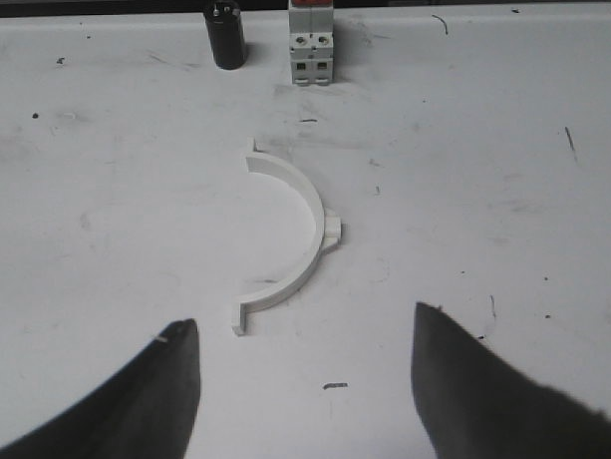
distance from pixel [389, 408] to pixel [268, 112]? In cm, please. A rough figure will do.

25 centimetres

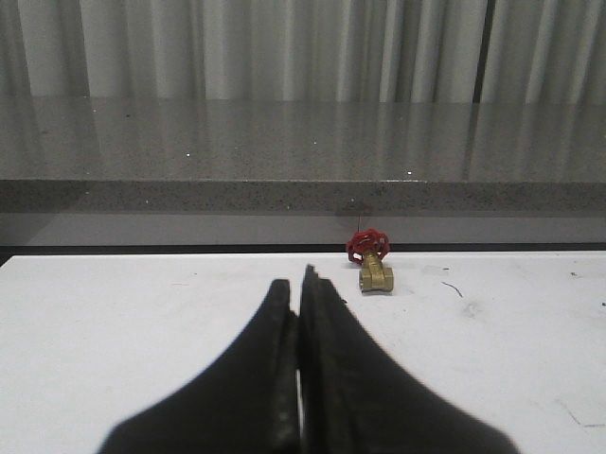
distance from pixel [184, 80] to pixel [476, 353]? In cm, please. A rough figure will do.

96 centimetres

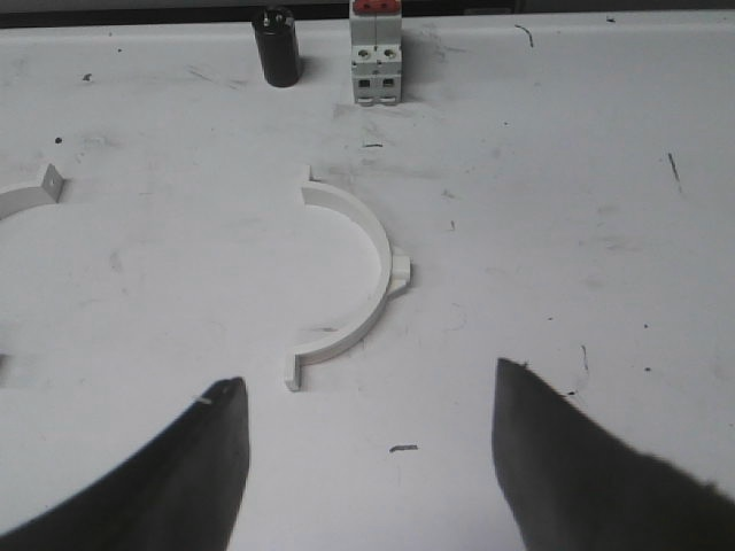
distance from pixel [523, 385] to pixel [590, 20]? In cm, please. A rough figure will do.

45 centimetres

